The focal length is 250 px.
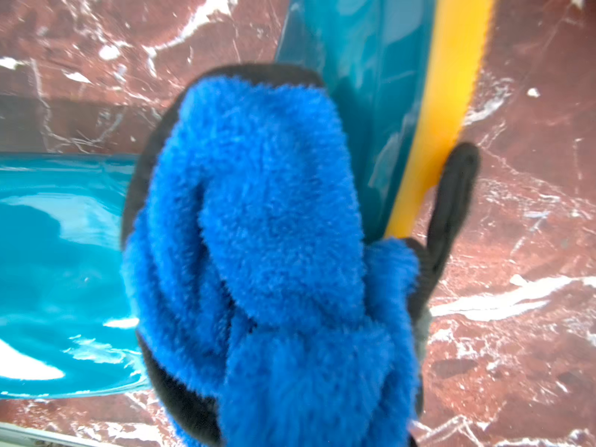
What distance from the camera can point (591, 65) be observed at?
125 mm

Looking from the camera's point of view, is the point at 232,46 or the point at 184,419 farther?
the point at 232,46

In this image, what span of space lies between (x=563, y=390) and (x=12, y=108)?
416 mm

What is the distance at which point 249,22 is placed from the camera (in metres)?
0.140

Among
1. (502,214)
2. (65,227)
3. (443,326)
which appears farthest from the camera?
(443,326)

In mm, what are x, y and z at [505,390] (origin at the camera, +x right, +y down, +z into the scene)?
(145, 109, 176)

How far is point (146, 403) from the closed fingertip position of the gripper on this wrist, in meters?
0.210

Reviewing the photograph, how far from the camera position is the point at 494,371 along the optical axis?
0.173 meters

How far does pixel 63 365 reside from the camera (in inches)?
5.87

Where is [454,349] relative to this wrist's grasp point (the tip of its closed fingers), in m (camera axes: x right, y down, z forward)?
(0.107, 0.031, 0.077)

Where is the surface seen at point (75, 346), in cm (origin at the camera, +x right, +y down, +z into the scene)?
(-12.8, 6.6, 14.6)

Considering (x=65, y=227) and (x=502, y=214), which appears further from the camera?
(x=502, y=214)

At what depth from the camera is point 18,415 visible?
9.91 inches

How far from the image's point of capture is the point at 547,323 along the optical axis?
160 mm

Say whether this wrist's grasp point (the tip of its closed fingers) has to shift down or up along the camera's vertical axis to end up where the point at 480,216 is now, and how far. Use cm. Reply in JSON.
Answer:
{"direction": "up", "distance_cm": 5.3}

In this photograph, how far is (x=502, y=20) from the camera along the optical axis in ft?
0.410

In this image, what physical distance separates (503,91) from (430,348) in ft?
0.505

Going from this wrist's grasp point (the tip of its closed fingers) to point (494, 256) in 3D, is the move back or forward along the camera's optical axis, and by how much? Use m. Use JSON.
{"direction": "forward", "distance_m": 0.058}

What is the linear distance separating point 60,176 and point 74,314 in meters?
0.071

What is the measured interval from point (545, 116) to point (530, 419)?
0.626ft

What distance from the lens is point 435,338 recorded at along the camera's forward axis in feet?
0.566

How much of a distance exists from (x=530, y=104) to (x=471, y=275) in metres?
0.095

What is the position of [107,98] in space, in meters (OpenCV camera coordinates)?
(-0.123, -0.075, 0.161)

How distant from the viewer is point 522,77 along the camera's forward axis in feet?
0.426

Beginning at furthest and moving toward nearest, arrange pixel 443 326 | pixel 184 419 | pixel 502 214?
pixel 443 326, pixel 502 214, pixel 184 419
